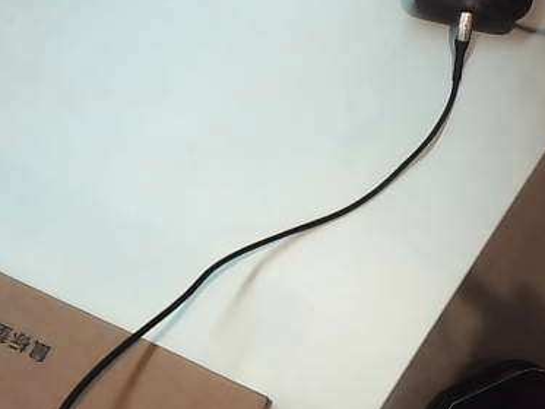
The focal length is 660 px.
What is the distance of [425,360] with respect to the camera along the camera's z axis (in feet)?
3.706

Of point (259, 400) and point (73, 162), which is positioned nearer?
point (259, 400)

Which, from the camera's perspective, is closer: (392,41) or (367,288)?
(367,288)

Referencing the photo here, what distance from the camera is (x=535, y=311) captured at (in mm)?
1161

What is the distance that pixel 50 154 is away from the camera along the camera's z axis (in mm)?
420

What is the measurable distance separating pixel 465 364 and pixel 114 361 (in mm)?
932

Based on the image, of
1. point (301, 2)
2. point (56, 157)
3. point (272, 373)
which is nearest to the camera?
point (272, 373)

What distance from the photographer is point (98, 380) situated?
12.43 inches

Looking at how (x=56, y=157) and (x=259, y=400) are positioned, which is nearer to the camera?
(x=259, y=400)

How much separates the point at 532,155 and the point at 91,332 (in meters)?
0.295

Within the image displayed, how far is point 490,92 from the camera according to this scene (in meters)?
0.445

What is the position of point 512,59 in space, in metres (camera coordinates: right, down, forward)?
(0.164, -0.099, 0.454)

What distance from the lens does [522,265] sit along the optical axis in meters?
1.186

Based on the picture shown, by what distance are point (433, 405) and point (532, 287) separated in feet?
0.971

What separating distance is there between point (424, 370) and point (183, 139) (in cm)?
83.5

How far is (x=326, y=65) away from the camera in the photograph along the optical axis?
1.468 ft

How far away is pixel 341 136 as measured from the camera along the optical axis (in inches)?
16.98

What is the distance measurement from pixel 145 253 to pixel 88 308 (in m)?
0.045

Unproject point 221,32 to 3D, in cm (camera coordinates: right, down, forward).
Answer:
(-3.3, -11.3, 45.2)

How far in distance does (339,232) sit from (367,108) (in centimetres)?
8.8

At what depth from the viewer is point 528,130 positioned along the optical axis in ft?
1.433

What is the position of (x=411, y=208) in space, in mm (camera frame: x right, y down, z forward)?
(88, 2, 417)

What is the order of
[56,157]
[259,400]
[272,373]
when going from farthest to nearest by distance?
[56,157] → [272,373] → [259,400]
